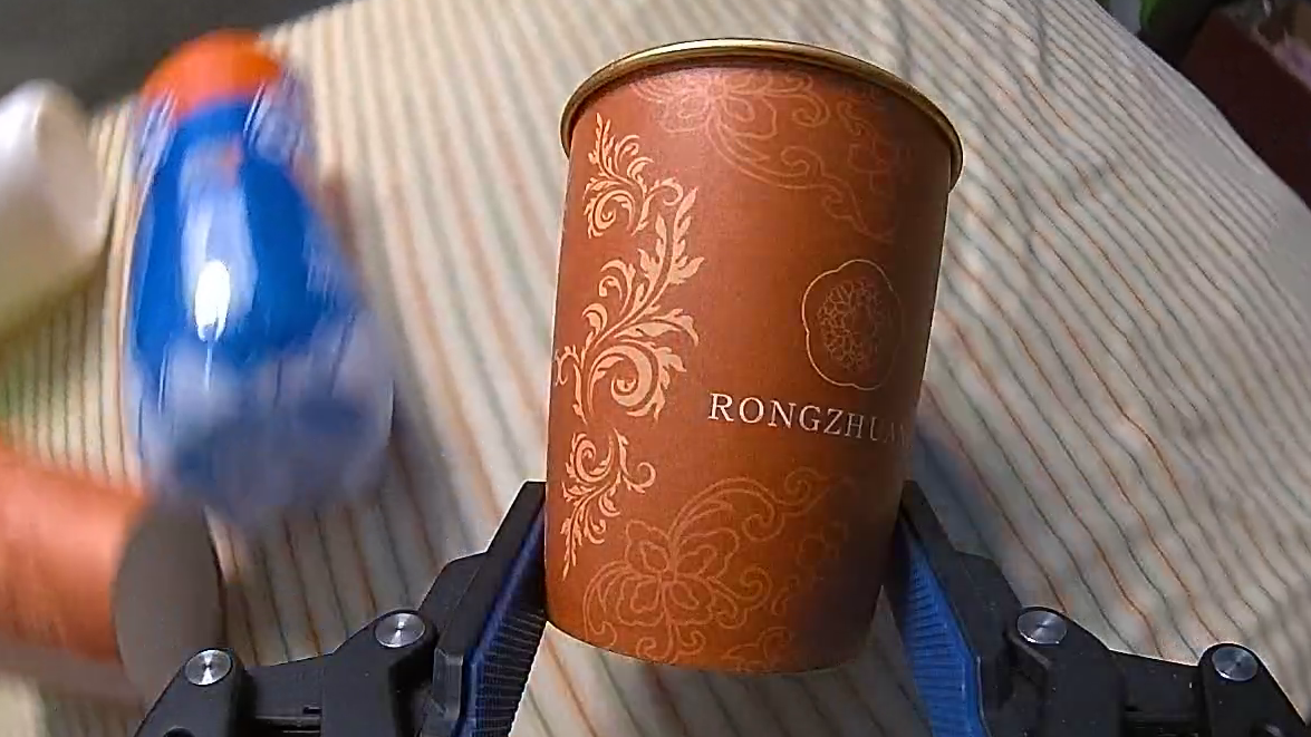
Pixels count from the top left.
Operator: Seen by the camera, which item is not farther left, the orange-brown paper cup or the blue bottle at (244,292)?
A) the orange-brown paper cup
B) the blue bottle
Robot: A
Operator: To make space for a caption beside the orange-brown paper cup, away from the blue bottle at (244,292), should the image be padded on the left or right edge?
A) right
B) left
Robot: A
